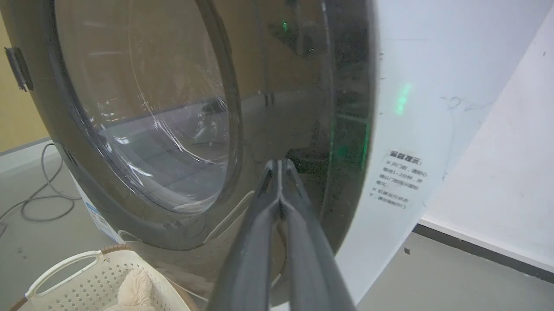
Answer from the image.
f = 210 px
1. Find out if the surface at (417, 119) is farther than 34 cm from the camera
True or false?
False.
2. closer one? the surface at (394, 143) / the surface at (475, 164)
The surface at (394, 143).
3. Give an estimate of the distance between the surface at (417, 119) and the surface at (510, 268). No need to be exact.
97 cm.
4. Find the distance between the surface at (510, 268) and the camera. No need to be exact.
67 cm.
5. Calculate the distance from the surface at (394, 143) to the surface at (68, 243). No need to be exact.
79 cm.
